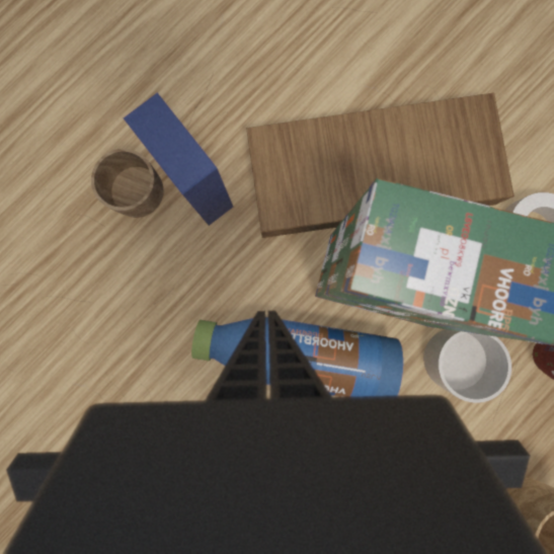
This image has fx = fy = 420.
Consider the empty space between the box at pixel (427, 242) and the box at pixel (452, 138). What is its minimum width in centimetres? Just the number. 0.6
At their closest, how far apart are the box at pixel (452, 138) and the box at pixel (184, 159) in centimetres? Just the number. 2.0
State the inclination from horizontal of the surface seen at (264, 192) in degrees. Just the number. 0
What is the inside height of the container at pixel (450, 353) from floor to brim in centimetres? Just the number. 3.1
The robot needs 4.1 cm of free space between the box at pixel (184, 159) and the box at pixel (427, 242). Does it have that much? yes
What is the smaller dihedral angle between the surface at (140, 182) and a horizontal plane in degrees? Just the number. 0
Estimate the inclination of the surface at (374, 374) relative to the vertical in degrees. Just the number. 86
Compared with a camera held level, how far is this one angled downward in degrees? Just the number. 86
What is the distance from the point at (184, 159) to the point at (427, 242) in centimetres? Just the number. 14.9
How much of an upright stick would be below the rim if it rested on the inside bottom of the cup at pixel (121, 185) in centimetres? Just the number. 3.2
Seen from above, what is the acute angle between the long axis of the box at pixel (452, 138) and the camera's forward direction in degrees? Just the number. 77
